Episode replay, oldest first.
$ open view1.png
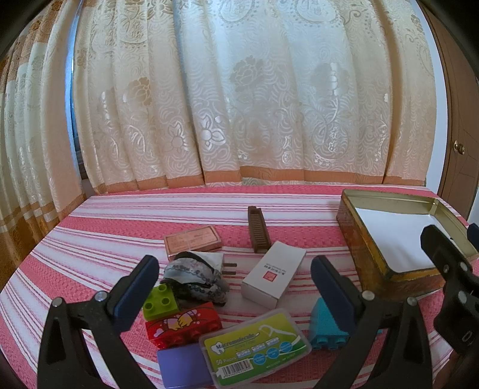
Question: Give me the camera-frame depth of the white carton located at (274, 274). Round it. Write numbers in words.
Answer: seventeen centimetres

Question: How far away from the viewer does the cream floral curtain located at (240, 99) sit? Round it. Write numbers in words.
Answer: thirty-six centimetres

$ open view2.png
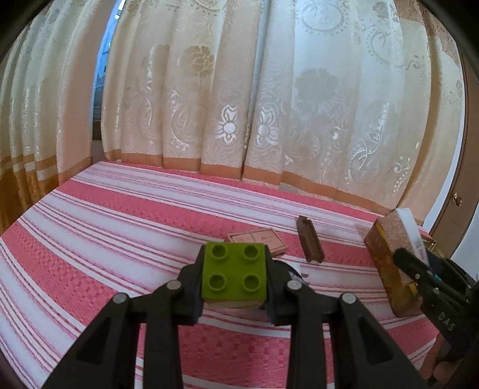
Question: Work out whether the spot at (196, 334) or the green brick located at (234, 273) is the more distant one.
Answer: the spot at (196, 334)

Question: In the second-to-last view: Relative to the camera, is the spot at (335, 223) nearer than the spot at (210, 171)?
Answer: yes

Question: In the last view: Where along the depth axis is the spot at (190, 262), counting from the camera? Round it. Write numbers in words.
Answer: twenty centimetres

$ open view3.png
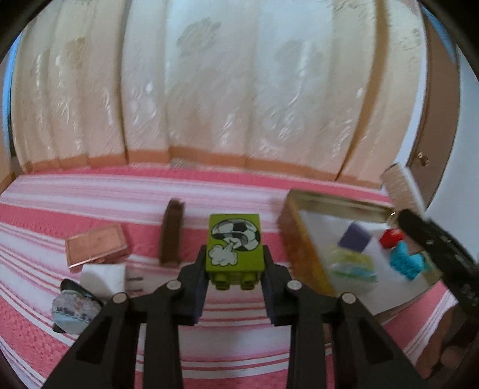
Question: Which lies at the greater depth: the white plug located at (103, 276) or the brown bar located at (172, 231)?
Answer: the brown bar

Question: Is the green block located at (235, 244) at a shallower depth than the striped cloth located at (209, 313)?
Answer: yes

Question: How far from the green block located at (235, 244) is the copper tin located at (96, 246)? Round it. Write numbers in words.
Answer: sixteen centimetres

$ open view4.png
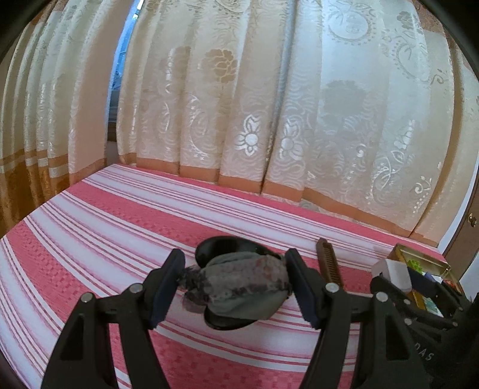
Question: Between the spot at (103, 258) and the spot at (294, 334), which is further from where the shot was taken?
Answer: the spot at (103, 258)

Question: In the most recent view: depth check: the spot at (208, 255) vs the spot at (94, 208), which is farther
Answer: the spot at (94, 208)

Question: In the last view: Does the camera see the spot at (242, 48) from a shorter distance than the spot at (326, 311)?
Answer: no

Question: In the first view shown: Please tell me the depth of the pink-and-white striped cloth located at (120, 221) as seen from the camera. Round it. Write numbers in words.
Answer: thirty-two centimetres

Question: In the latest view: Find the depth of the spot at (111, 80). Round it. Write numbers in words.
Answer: twenty-nine centimetres

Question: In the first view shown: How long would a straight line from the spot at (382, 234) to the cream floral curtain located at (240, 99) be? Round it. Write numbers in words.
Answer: thirty-nine centimetres

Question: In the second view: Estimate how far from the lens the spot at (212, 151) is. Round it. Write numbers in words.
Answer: thirty-nine centimetres

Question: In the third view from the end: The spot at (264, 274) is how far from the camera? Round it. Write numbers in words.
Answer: nine centimetres

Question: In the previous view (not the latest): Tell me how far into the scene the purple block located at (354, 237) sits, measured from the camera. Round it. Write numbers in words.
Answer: twenty-one centimetres

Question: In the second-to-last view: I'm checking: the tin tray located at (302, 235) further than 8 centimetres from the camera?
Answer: yes

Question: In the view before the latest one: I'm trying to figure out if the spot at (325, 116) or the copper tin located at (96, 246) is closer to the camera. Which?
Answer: the copper tin located at (96, 246)

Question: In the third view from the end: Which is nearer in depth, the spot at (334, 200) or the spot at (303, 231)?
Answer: the spot at (303, 231)

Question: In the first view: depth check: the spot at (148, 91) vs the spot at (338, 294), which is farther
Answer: the spot at (148, 91)

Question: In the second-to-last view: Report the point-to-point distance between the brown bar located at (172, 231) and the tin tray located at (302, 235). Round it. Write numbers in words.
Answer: fourteen centimetres

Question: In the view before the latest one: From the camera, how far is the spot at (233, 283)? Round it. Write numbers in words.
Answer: ten centimetres

